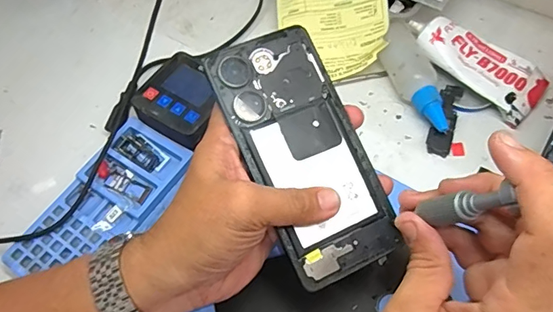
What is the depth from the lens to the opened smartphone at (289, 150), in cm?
29.8
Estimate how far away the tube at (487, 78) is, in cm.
41.6
